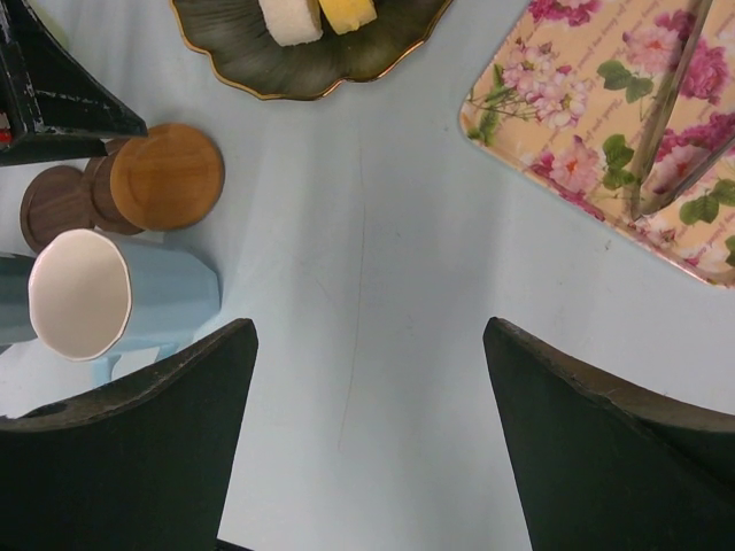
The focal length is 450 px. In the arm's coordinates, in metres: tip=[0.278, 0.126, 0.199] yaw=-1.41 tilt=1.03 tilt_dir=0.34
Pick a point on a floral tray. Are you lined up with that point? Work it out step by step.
Floral tray: at (559, 106)
Spot straight below the gripper: (444, 328)
Error right in the image ~ 0.085 m
Error up in the image ~ 0.150 m
Image right, in the arm's axes = (cos(yaw), sin(yaw)) = (cos(-1.41), sin(-1.41)) = (0.160, -0.987)
Image up, in the arm's axes = (-sin(yaw), cos(yaw)) = (0.987, 0.160)
Move = error right * image right + error up * image up = 0.085 * (0.160, -0.987) + 0.150 * (0.987, 0.160) = (0.162, -0.060) m
New position = tip + move = (0.278, 0.126) + (0.162, -0.060) = (0.440, 0.066) m
Distance to move = sqrt(0.162**2 + (-0.060)**2) = 0.173 m
Lined up (within 0.02 m)? 0.173 >= 0.02, so no
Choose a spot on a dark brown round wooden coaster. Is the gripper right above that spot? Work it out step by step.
Dark brown round wooden coaster: at (54, 207)
Spot straight below the gripper: (444, 328)
Error right in the image ~ -0.365 m
Error up in the image ~ 0.119 m
Image right, in the arm's axes = (cos(yaw), sin(yaw)) = (cos(-1.41), sin(-1.41)) = (0.160, -0.987)
Image up, in the arm's axes = (-sin(yaw), cos(yaw)) = (0.987, 0.160)
Move = error right * image right + error up * image up = -0.365 * (0.160, -0.987) + 0.119 * (0.987, 0.160) = (0.059, 0.379) m
New position = tip + move = (0.278, 0.126) + (0.059, 0.379) = (0.337, 0.505) m
Distance to move = sqrt(0.059**2 + 0.379**2) = 0.384 m
Lined up (within 0.02 m)? 0.384 >= 0.02, so no
